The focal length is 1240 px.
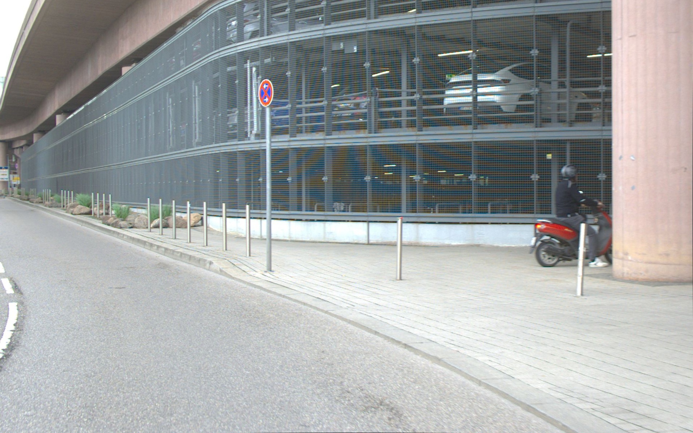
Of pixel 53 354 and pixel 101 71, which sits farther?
pixel 101 71

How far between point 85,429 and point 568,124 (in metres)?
19.9

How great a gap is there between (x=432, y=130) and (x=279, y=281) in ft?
34.4

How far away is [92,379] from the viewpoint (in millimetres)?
9510

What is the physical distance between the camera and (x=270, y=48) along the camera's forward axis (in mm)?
31651

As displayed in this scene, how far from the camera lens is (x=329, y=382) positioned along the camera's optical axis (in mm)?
9305

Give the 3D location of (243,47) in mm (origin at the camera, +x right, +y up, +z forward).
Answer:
(-2686, 4391, 33103)

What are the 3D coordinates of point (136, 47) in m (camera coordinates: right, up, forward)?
(-10.40, 8.20, 62.12)

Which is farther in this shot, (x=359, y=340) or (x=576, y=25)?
(x=576, y=25)

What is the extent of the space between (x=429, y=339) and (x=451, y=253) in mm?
12316

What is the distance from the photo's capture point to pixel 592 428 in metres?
7.31

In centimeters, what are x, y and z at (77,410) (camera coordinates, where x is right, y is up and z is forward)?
(-179, -132, 829)

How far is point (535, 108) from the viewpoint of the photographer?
26.0 metres

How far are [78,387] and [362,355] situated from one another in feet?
8.33

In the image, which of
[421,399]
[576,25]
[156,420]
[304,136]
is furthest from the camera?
[304,136]

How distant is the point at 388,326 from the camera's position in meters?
12.4

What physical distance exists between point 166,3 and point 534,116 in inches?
1186

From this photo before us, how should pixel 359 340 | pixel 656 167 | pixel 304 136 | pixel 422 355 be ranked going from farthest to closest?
pixel 304 136
pixel 656 167
pixel 359 340
pixel 422 355

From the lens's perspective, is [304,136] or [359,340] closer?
[359,340]

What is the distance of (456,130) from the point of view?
89.5ft

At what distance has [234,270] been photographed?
19.7 metres

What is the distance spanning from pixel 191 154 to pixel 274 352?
3030 centimetres

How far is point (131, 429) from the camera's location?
24.9 feet
